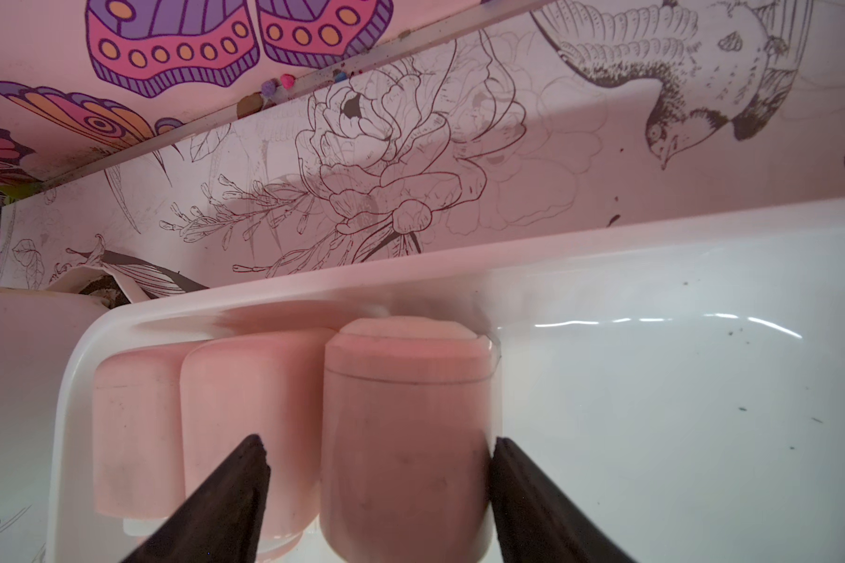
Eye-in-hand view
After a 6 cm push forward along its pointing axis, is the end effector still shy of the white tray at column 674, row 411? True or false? False
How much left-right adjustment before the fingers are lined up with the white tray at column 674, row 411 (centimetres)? That's 11.9 cm right.
